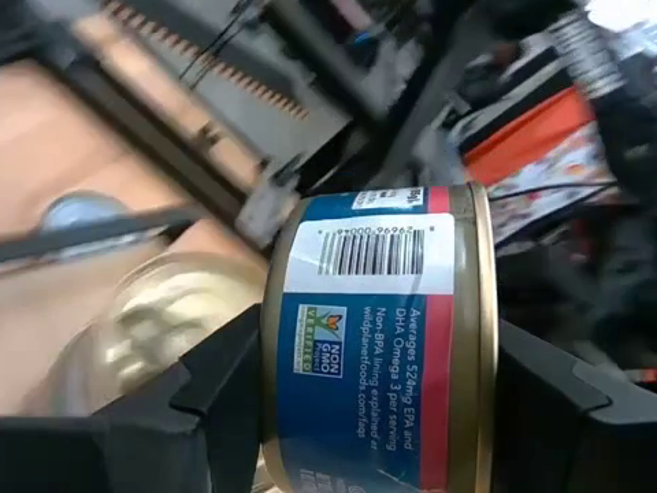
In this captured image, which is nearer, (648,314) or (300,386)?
(300,386)

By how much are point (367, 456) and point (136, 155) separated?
1.674 feet

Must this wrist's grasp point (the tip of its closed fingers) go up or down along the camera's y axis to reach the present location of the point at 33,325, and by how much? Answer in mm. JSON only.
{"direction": "down", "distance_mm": 41}

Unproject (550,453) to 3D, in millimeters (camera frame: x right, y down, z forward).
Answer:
(32, 30, 64)

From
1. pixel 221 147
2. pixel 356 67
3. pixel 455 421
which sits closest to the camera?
pixel 455 421

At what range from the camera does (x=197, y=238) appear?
0.51m

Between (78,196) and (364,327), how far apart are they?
423 millimetres

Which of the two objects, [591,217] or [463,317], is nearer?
[463,317]

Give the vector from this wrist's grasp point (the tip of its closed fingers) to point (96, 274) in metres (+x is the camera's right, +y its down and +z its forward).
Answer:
(-0.217, 0.005, 0.284)

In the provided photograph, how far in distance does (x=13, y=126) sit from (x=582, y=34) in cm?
52.5

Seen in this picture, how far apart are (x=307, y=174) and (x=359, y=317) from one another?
0.64 meters

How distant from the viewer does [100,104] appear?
0.49m

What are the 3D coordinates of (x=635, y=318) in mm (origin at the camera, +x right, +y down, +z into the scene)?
(201, 47, 294)

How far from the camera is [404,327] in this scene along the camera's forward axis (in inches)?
3.11

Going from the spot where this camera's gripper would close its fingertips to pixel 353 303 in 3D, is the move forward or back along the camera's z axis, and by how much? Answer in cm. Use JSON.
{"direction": "back", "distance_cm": 2.7}

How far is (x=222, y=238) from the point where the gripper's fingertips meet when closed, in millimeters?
457

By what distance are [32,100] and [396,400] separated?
51.3 cm

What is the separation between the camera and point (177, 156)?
1.782 feet

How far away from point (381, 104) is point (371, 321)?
80.6cm

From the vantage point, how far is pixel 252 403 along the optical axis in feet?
0.27

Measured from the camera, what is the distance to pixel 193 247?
0.50 metres

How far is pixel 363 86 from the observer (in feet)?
2.72

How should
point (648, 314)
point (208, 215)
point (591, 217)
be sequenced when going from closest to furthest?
point (648, 314), point (591, 217), point (208, 215)

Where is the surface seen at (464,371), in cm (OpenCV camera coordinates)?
(2.3, 2.2, 7.6)

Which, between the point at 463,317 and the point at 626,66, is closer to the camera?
the point at 463,317

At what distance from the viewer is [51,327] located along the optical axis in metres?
0.34

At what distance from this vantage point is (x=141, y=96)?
558mm
